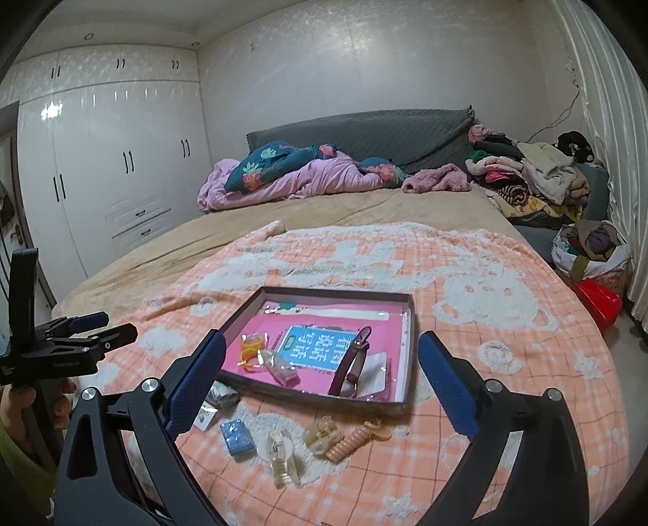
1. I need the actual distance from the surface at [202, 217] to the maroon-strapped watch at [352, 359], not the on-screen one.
About 1665 millimeters apart.
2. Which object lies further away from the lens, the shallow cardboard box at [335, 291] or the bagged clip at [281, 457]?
That would be the shallow cardboard box.
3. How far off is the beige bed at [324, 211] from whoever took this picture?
The camera is 1206 millimeters from the beige bed at [324, 211].
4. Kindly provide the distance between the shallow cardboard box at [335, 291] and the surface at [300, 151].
Roughly 1501 millimeters.
